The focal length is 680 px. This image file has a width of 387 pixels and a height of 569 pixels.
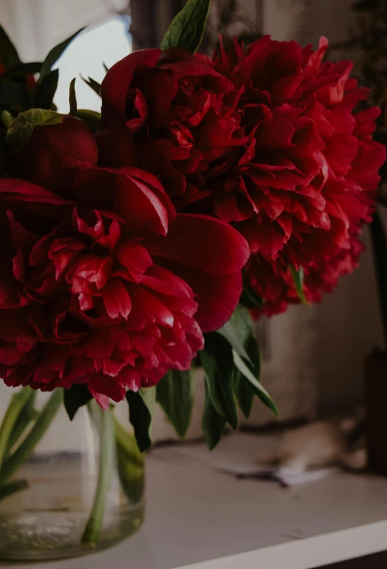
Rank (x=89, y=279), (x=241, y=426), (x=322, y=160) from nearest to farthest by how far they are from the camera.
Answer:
(x=89, y=279), (x=322, y=160), (x=241, y=426)

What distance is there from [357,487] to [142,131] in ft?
1.42

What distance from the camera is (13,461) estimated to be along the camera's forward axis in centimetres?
47

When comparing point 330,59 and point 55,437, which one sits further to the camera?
point 330,59

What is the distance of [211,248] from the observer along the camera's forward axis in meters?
0.34

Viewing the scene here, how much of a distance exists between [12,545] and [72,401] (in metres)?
0.13

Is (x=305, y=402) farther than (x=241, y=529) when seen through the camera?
Yes

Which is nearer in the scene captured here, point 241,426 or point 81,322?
point 81,322

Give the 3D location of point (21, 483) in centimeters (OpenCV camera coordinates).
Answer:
(-12, 14, 48)

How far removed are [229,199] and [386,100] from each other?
1.08 feet

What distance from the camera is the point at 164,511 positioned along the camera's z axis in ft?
1.90

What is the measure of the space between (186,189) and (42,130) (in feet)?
0.26

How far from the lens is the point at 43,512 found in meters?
0.48

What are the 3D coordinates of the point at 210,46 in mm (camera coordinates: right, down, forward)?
(20, -283, 803)

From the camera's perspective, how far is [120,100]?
35 cm

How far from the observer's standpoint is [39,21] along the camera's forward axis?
73cm

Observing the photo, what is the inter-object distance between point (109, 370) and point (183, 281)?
55 mm

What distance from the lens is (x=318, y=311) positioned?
914 mm

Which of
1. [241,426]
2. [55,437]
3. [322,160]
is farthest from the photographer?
[241,426]

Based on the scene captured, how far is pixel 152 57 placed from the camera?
34 centimetres

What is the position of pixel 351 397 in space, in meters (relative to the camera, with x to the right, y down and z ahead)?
(0.22, 0.16, 0.95)

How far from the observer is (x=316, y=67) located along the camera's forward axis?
392 millimetres

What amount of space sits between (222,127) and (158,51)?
5 centimetres
